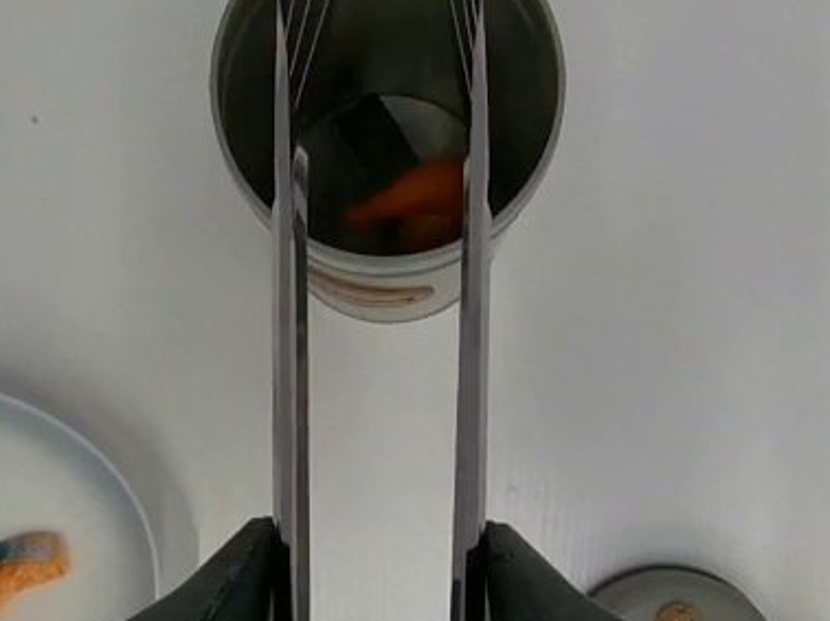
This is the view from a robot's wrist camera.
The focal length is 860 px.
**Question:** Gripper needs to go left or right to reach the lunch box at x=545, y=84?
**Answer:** right

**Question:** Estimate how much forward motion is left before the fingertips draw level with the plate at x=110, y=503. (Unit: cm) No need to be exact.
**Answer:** 14

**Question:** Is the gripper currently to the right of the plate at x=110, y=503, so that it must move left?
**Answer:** yep

